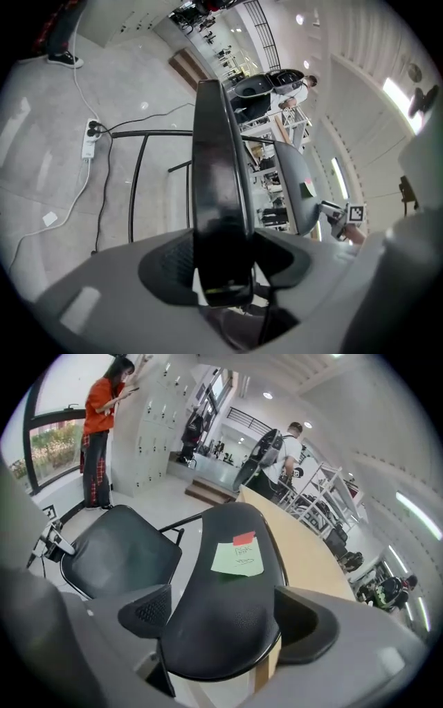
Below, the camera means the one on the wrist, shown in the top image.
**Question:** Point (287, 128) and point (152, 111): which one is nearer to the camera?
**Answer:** Point (152, 111).

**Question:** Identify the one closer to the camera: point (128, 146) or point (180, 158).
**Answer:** Point (128, 146).

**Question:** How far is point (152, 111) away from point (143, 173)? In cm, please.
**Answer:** 47.5 centimetres.

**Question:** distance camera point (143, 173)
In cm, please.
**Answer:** 47.6 centimetres.

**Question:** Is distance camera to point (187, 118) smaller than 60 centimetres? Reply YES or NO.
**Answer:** NO.

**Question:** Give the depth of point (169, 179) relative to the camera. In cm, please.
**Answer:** 62.7 centimetres.

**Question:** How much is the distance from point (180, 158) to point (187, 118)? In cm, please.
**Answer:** 50.0 centimetres.

